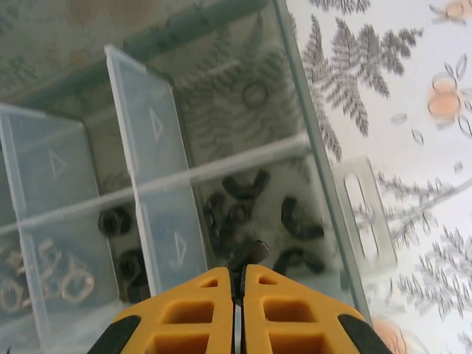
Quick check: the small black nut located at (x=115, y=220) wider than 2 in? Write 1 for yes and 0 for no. 0
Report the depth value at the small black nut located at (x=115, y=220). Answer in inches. 7.4 in
